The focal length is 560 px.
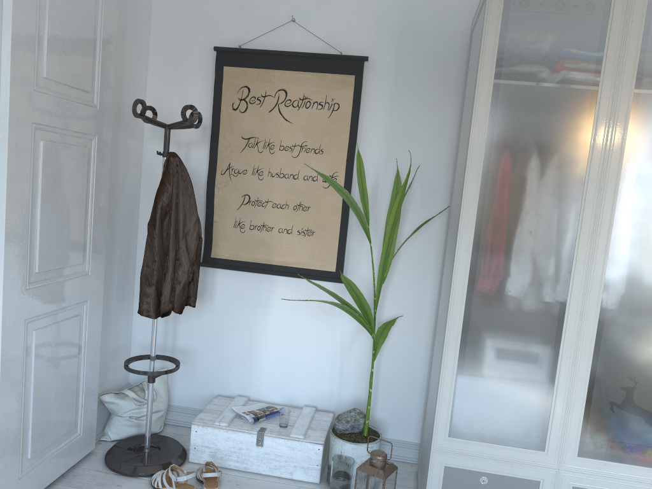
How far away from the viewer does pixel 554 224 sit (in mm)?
4228

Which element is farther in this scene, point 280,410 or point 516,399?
point 516,399

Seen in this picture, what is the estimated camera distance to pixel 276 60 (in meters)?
2.83

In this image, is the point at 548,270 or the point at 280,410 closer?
the point at 280,410

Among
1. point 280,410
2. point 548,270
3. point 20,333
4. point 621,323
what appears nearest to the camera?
point 20,333

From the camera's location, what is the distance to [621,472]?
210 centimetres

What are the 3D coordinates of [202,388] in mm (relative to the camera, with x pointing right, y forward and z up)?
(-678, 3106, -733)

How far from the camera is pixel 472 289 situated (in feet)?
16.0

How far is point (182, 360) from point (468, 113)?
1.97 meters

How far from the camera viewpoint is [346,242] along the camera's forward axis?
291cm

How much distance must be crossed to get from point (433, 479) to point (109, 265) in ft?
5.96

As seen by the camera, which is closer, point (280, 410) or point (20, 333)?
point (20, 333)

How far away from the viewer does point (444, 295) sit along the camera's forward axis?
8.01 feet

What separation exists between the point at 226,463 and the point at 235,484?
15cm

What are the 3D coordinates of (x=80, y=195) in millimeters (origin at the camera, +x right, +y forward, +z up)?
(-1021, 2348, 248)

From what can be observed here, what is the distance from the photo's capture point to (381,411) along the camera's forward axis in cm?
297

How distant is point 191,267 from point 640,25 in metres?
1.98

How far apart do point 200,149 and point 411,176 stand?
1.11 m

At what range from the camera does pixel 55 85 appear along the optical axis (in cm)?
212

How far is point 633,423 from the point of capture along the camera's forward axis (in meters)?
3.57

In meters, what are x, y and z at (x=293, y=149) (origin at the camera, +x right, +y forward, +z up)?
(-0.17, 2.87, 0.53)

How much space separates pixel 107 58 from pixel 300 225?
3.83 ft

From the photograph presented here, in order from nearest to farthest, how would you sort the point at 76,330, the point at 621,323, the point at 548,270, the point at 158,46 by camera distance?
the point at 76,330 < the point at 158,46 < the point at 621,323 < the point at 548,270
